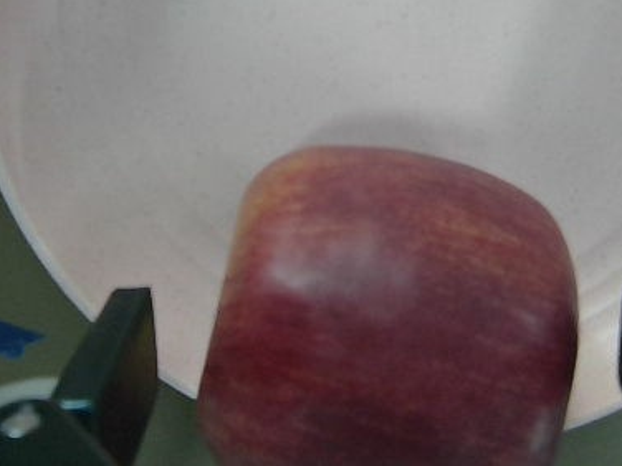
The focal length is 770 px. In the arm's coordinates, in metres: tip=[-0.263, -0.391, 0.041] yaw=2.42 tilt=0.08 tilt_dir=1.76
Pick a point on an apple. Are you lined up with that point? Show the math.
Apple: pixel (391, 324)
Where the gripper would land: (385, 310)
Offset right in the picture ≈ -0.002 m
Offset up in the picture ≈ 0.011 m
Picture right, in the arm's axes = (cos(yaw), sin(yaw)) = (cos(2.42), sin(2.42)) = (-0.751, 0.661)
Picture up, in the arm's axes = (-sin(yaw), cos(yaw)) = (-0.661, -0.751)
Move = offset right × picture right + offset up × picture up = -0.002 × (-0.751, 0.661) + 0.011 × (-0.661, -0.751) = (-0.006, -0.010) m
Goal = tip + move = (-0.263, -0.391) + (-0.006, -0.010) = (-0.269, -0.401) m
Distance to move = √((-0.006)² + (-0.010)²) = 0.012 m
Lined up (within 0.02 m)? 0.012 < 0.02, so yes
